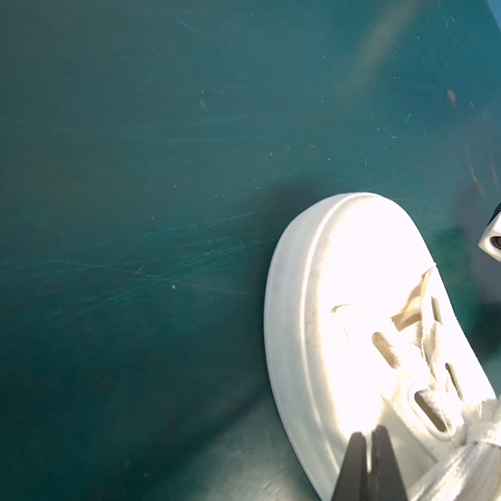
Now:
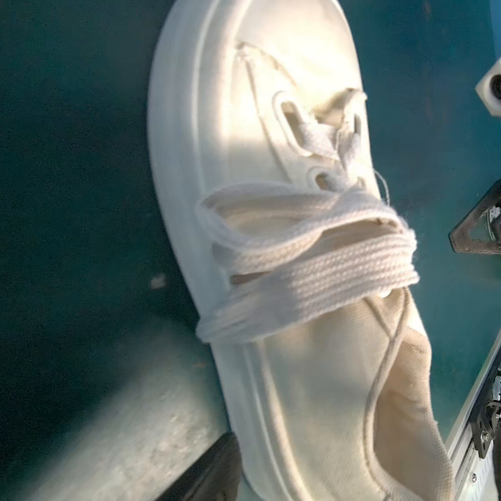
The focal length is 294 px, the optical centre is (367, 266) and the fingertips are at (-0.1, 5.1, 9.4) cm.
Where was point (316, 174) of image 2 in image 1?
[414, 394]
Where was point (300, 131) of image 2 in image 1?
[390, 353]
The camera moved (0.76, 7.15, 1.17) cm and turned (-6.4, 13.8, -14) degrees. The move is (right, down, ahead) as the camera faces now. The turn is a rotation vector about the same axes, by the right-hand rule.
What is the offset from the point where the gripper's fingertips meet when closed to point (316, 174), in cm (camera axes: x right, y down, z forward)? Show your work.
Same point in image 1: (414, 394)
Lens distortion: small, but non-square pixels can throw off triangulation
Estimated depth ≈ 11.6 cm
Right of the camera ≈ -2.0 cm
Down from the camera ≈ -3.4 cm
Offset = (right, down, depth) − fingertips = (-2.0, -3.4, 11.6) − (-0.1, 5.1, 9.4) = (-1.9, -8.5, 2.2) cm
Would closing now pinch that exact spot? no
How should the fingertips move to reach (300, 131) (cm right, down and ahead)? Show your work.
Same point in image 1: (390, 353)
Lens distortion: small
With the camera's turn undone = (390, 353) rotated by (6.4, -13.8, 14) degrees = (302, 314)
Shift in y = 314 − 131 = 183 px
Pixels from centre = 314 − 266 = 48 px
Depth = (focal length × move down − pixels from centre × move ahead) / shift = (294 × 7.15 − 48 × 1.17) / 183 = (2102.1 − 56.16) / 183 = 2045.94 / 183 = 11.2 cm
Right of the camera ≈ -2.6 cm
Down from the camera ≈ -4.8 cm
Offset = (right, down, depth) − fingertips = (-2.6, -4.8, 11.2) − (-0.1, 5.1, 9.4) = (-2.5, -9.9, 1.8) cm
Would closing now pinch that exact spot? no
